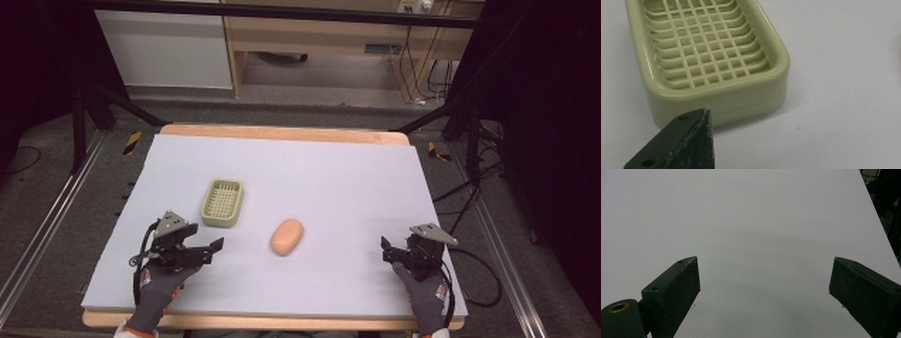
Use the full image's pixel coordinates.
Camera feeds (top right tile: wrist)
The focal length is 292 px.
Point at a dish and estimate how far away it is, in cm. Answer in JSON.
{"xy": [704, 42], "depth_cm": 19.3}
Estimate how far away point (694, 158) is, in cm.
8.1
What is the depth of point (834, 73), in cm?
21.8
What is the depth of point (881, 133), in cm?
19.0
